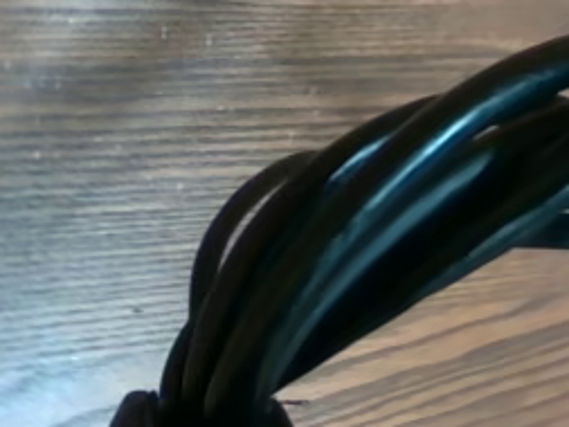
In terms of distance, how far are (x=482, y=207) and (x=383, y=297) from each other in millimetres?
16

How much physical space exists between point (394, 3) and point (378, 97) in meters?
0.028

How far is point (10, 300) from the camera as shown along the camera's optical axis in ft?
0.667

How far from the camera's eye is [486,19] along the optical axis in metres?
0.229

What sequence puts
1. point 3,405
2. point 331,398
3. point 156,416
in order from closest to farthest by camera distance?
point 156,416
point 3,405
point 331,398

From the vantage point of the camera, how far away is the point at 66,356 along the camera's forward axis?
0.216 m

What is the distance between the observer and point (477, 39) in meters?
0.230

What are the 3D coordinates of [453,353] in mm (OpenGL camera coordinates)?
(60, -50, -273)

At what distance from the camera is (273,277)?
91mm

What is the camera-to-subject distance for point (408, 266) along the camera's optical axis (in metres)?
0.094

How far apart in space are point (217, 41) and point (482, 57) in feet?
0.286

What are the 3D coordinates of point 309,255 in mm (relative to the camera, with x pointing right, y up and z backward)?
(3, -5, -89)

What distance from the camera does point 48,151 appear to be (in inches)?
7.58

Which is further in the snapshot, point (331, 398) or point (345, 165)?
point (331, 398)

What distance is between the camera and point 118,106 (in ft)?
0.640

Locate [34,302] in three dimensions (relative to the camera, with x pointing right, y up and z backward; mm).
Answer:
(-72, -26, -206)

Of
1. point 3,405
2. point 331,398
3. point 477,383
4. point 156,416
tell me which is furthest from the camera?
point 477,383

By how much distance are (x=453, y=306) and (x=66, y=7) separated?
0.166m

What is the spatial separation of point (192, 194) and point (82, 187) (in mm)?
32

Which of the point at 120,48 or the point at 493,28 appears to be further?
the point at 493,28

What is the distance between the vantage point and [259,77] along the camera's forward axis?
20.8 cm

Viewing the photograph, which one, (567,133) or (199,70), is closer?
(567,133)
